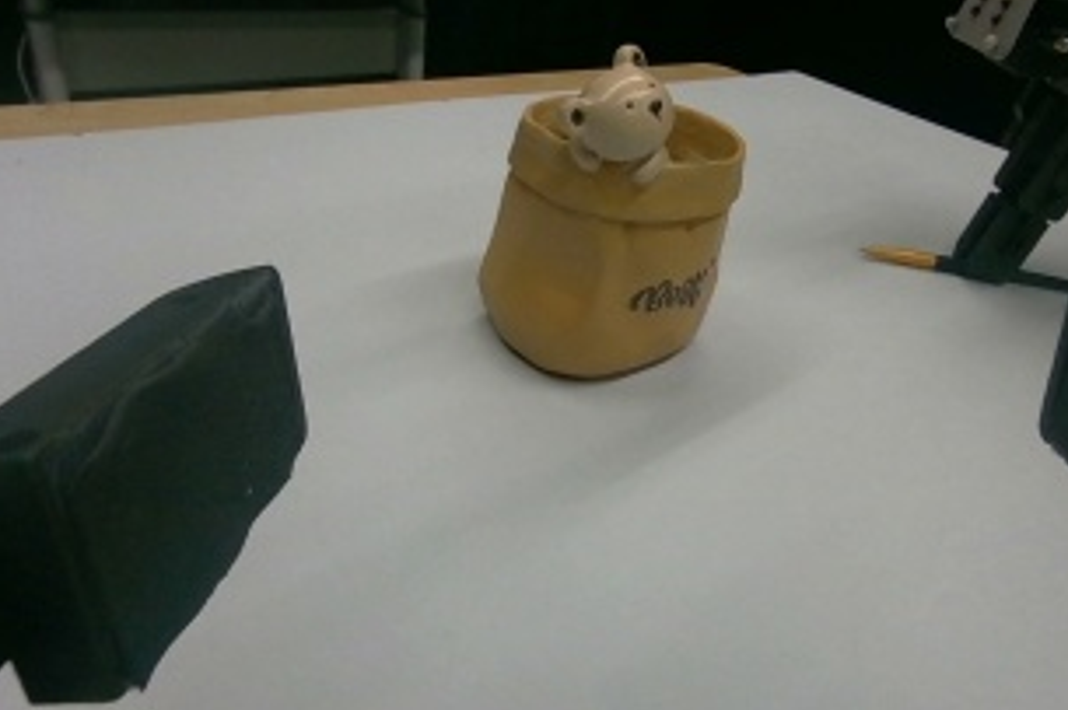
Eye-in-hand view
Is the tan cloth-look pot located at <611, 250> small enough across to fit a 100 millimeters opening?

yes

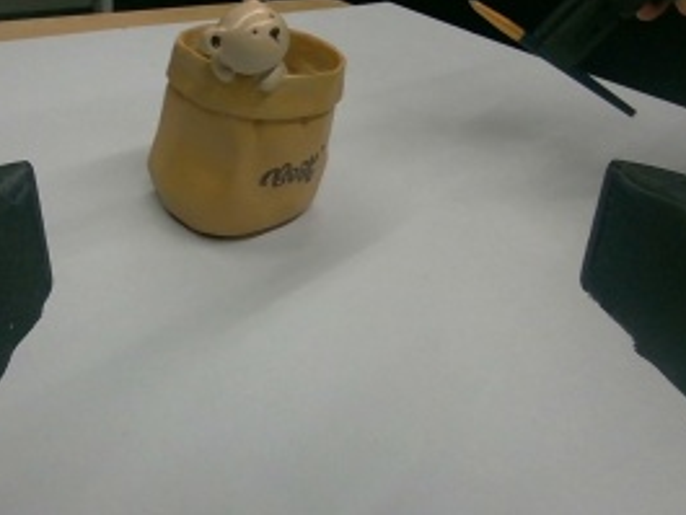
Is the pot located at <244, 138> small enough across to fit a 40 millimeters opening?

no

